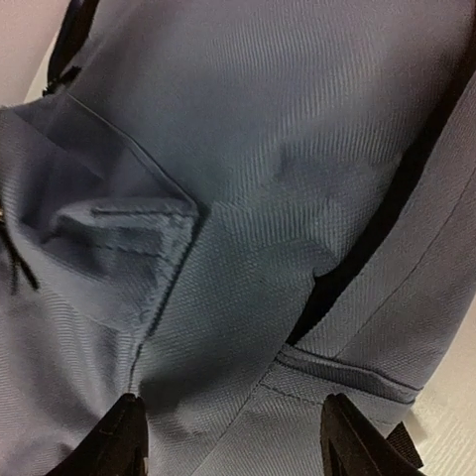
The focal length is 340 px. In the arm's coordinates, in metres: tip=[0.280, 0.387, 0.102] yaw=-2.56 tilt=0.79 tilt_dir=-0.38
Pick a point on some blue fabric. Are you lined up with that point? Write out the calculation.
Blue fabric: pixel (279, 148)
Where the gripper would land if lowered vertically: (250, 408)
Error right in the image ~ 0.019 m
Error up in the image ~ 0.069 m
Image right, in the arm's axes = (cos(yaw), sin(yaw)) = (cos(-2.56), sin(-2.56)) = (-0.836, -0.549)
Image up, in the arm's axes = (-sin(yaw), cos(yaw)) = (0.549, -0.836)
Move = error right * image right + error up * image up = 0.019 * (-0.836, -0.549) + 0.069 * (0.549, -0.836) = (0.022, -0.068) m
Goal = tip + move = (0.280, 0.387) + (0.022, -0.068) = (0.302, 0.319) m
Length of the move = sqrt(0.022**2 + (-0.068)**2) = 0.071 m
Lined up (within 0.02 m)? 0.071 >= 0.02, so no
